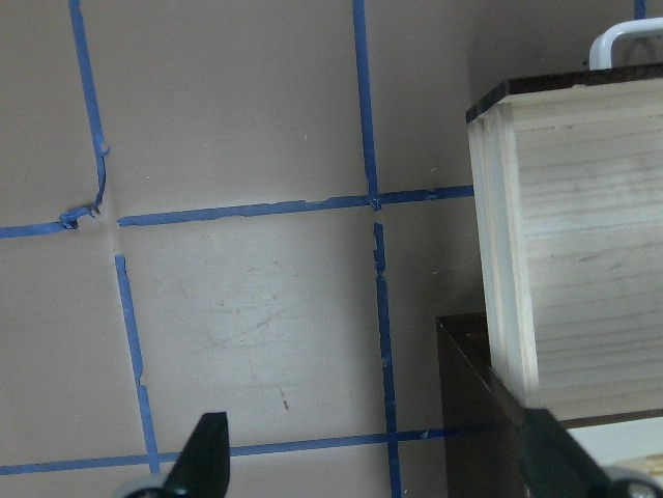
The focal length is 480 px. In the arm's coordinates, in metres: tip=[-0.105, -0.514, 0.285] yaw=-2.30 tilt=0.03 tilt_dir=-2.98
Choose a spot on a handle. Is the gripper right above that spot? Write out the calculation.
Handle: at (640, 28)
Where the gripper would land: (343, 271)
Gap right in the picture ≈ 0.182 m
Gap up in the picture ≈ 0.170 m
Picture right, in the arm's axes = (cos(yaw), sin(yaw)) = (cos(-2.30), sin(-2.30)) = (-0.666, -0.746)
Picture up, in the arm's axes = (-sin(yaw), cos(yaw)) = (0.746, -0.666)
Move = gap right · picture right + gap up · picture up = 0.182 · (-0.666, -0.746) + 0.170 · (0.746, -0.666) = (0.006, -0.249) m
New position = tip + move = (-0.105, -0.514) + (0.006, -0.249) = (-0.099, -0.763) m
Length of the move = √(0.006² + (-0.249)²) = 0.249 m
Lined up (within 0.02 m)? 0.249 ≥ 0.02, so no
